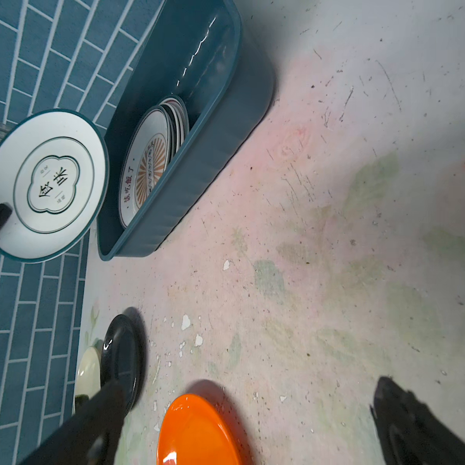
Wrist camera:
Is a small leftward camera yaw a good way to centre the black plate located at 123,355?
yes
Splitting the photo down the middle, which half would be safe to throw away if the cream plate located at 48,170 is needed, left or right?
right
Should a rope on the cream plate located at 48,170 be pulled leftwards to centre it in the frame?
no
